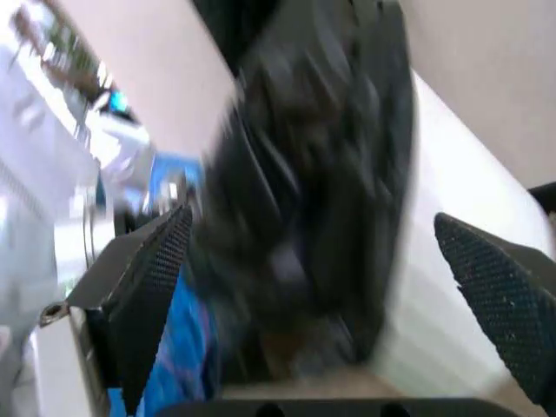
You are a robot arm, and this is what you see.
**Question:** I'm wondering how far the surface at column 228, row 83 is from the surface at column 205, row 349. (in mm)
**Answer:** Around 504 mm

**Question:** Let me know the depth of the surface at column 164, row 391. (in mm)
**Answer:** Around 738 mm

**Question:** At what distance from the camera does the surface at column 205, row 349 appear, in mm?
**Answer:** Around 732 mm

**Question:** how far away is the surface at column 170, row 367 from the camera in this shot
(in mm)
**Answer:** Around 751 mm

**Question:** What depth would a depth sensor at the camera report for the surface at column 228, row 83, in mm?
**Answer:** Around 643 mm

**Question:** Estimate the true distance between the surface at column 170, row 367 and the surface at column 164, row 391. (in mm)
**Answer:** Around 45 mm

